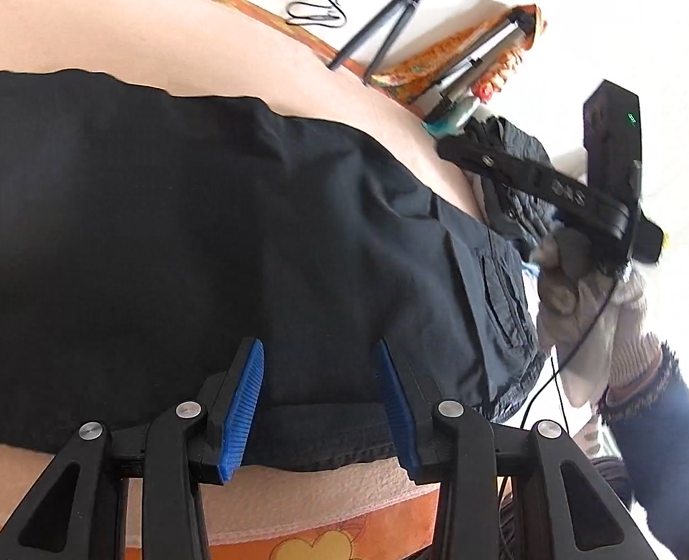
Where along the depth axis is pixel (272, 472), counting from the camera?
Roughly 13.3 cm.
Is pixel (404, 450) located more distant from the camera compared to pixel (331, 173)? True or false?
False.
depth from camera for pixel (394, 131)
Roughly 42.3 cm.
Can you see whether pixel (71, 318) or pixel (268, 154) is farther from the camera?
Pixel (268, 154).
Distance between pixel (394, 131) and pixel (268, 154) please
Roughly 27.2 cm.
